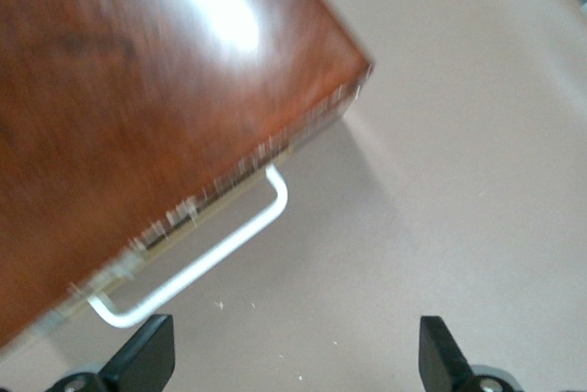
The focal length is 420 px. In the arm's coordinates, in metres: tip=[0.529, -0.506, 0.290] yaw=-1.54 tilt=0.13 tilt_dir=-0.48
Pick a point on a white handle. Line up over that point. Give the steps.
White handle: at (101, 303)
Going straight down, the gripper lands at: (296, 243)
Offset right in the picture ≈ -0.143 m
Offset up in the picture ≈ -0.022 m
Picture right, in the arm's axes = (cos(yaw), sin(yaw)) = (cos(-1.54), sin(-1.54)) = (0.031, -1.000)
Picture up, in the arm's axes = (-sin(yaw), cos(yaw)) = (1.000, 0.031)
Move = offset right × picture right + offset up × picture up = -0.143 × (0.031, -1.000) + (-0.022) × (1.000, 0.031) = (-0.026, 0.142) m
Goal = tip + move = (0.529, -0.506) + (-0.026, 0.142) = (0.503, -0.364) m
Length of the move = √((-0.026)² + 0.142²) = 0.144 m
Lined up already (within 0.02 m)? 0.144 ≥ 0.02, so no
